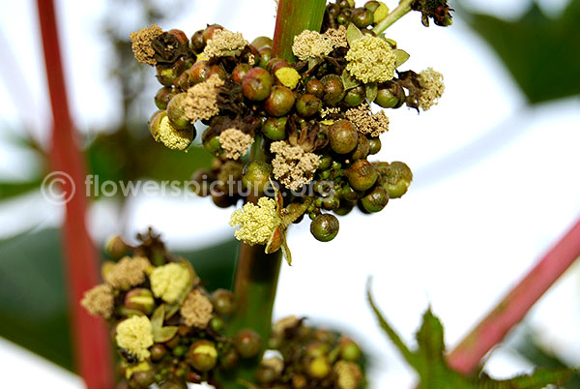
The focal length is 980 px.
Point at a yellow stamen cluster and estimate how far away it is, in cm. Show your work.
Pixel: (371, 60)
Endpoints: (349, 49), (393, 72)
Size in the image = √((393 − 349)² + (72 − 49)²) = 50 px
Physical size ≈ 1.1 cm
Depth = focal length × physical size ÷ size in the image = 980 × 1.1 ÷ 50 = 21.6 cm
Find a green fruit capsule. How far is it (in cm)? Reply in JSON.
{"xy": [178, 111], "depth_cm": 21.5}
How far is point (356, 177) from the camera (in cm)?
21.4
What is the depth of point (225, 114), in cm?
21.5
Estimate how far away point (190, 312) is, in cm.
24.7
